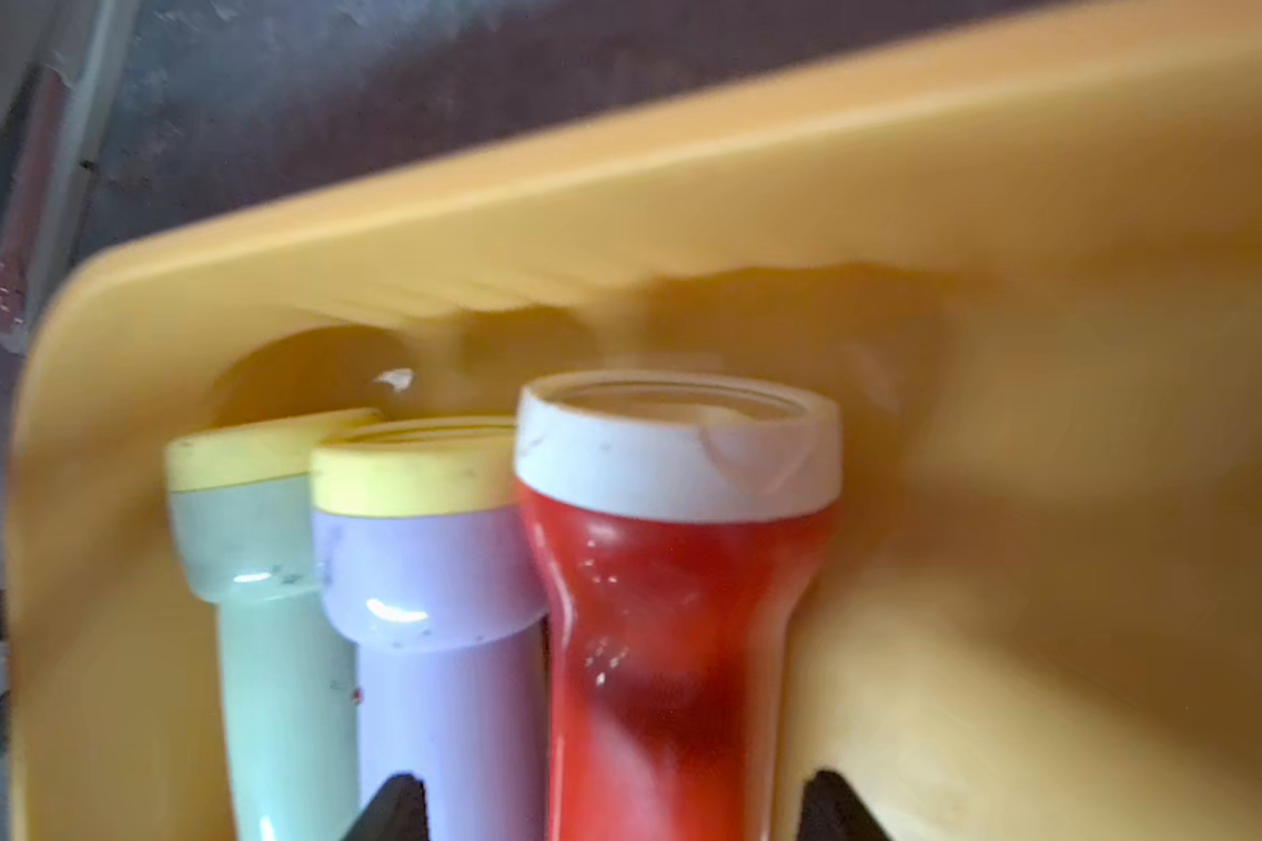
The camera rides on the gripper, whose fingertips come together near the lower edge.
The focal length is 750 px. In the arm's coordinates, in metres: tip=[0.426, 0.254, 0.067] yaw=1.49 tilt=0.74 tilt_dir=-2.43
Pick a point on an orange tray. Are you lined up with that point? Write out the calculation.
Orange tray: at (1209, 263)
Spot straight below the gripper: (657, 783)
Error right in the image ~ 0.065 m
Error up in the image ~ 0.067 m
Image right, in the arm's axes = (cos(yaw), sin(yaw)) = (cos(1.49), sin(1.49)) = (0.081, 0.997)
Image up, in the arm's axes = (-sin(yaw), cos(yaw)) = (-0.997, 0.081)
Move = error right * image right + error up * image up = 0.065 * (0.081, 0.997) + 0.067 * (-0.997, 0.081) = (-0.062, 0.070) m
Target = tip + move = (0.426, 0.254) + (-0.062, 0.070) = (0.364, 0.324) m
Length of the move = sqrt((-0.062)**2 + 0.070**2) = 0.094 m
Lined up (within 0.02 m)? 0.094 >= 0.02, so no
